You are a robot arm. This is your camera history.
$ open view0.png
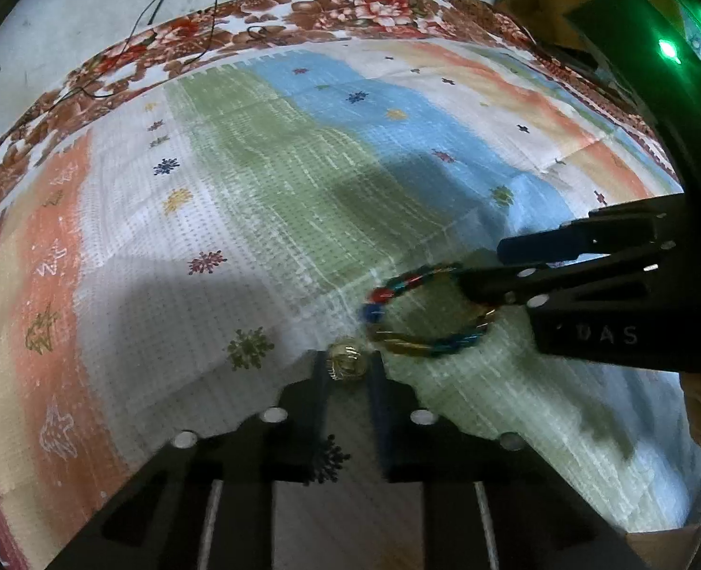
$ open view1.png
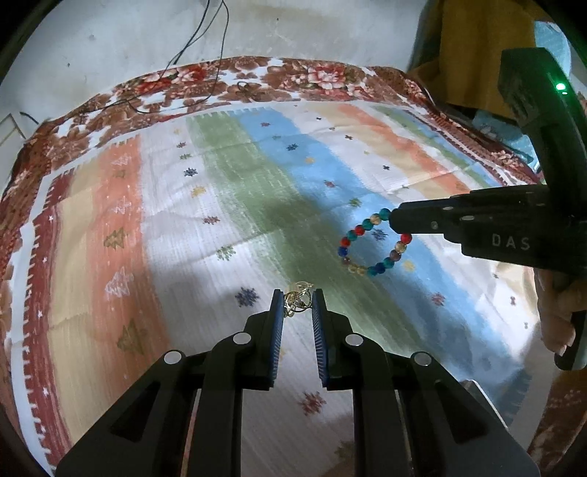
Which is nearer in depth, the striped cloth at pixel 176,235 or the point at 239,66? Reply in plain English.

It's the striped cloth at pixel 176,235.

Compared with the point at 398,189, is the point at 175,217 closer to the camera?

Yep.

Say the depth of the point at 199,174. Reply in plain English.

32.1 cm, roughly.

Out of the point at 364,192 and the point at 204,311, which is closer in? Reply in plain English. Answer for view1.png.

Pretty sure it's the point at 204,311.

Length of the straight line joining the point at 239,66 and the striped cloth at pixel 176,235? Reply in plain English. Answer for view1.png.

The distance is about 77.9 cm.

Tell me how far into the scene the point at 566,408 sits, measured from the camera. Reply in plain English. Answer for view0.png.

The point at 566,408 sits about 11.1 cm away.

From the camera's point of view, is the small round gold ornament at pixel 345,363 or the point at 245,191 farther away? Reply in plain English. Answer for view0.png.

My answer is the point at 245,191.

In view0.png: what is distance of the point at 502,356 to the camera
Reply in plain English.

12.6 cm, roughly.

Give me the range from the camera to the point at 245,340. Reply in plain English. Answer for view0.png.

Looks like 12.3 cm.

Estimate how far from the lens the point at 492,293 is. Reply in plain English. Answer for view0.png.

The point at 492,293 sits about 12.4 cm away.

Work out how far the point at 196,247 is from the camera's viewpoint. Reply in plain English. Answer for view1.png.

The camera is 24.0 cm from the point at 196,247.

